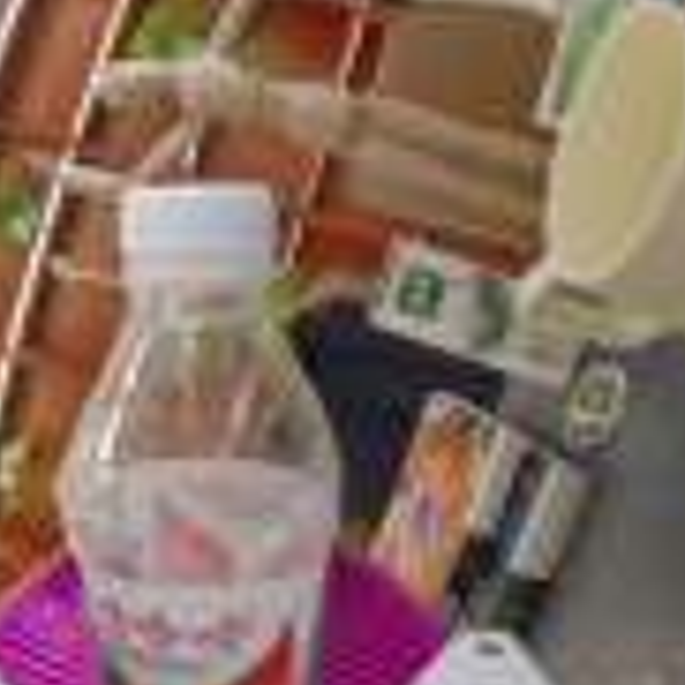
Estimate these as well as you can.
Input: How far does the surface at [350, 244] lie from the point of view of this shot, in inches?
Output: The camera is 93.2 in from the surface at [350, 244].
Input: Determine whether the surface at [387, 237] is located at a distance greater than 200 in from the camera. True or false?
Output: False
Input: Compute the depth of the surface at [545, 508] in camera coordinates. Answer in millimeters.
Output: Looks like 322 mm.
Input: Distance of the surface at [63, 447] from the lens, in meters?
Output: It's about 2.465 m away.
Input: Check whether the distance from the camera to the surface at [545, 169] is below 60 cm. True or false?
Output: True
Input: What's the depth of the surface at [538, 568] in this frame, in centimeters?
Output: It's roughly 32.2 cm from the lens.
